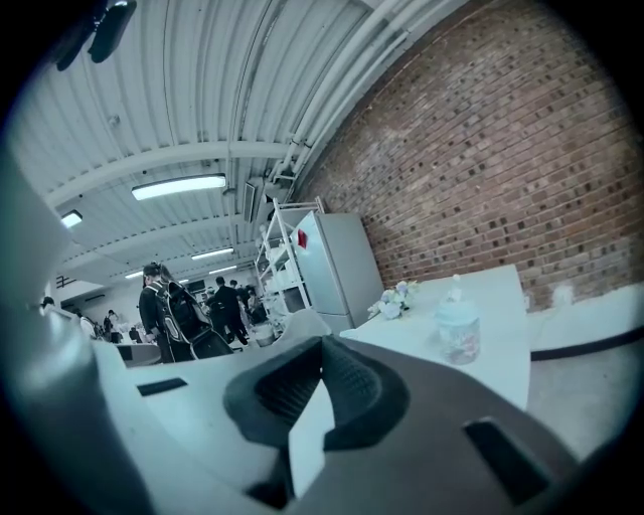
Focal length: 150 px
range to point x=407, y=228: 115 centimetres
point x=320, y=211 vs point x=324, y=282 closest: point x=324, y=282
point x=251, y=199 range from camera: 236 centimetres
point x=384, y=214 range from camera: 129 centimetres
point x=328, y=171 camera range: 176 centimetres
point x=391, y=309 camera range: 60 centimetres
